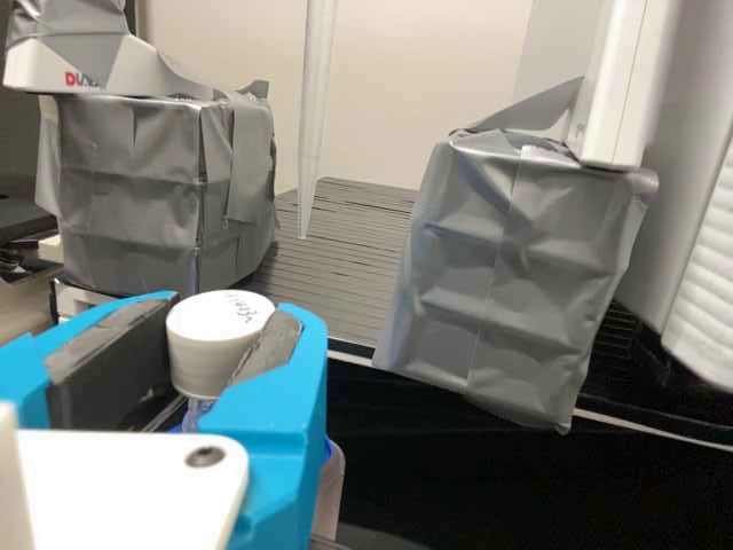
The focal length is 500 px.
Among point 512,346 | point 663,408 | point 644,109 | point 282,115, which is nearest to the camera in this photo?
point 644,109

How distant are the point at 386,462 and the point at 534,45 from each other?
0.352 m

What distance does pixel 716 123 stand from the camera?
0.648 ft

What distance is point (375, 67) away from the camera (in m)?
0.731

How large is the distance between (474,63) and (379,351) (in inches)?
22.64

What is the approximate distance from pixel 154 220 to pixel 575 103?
22.6 centimetres

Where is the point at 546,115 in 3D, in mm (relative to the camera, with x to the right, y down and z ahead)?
(93, -83, 259)

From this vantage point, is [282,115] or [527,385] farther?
[282,115]

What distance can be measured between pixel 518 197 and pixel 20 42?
0.247m

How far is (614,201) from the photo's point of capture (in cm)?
19.0

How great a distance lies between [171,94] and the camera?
31.2 centimetres

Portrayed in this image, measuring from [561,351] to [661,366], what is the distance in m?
0.049

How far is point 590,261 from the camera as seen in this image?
19.9 cm

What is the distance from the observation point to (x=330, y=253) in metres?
0.419

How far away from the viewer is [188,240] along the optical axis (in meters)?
0.273

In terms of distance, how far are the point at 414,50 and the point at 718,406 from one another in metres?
0.605

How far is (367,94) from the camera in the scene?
0.746 meters

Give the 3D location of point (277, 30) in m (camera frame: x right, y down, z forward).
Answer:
(-0.133, -0.371, 0.760)

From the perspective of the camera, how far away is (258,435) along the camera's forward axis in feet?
0.240

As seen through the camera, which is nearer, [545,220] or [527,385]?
[545,220]

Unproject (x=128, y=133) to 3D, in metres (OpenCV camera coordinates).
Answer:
(-0.125, -0.075, 0.265)

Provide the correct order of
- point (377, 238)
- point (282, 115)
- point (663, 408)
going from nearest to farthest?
point (663, 408) < point (377, 238) < point (282, 115)
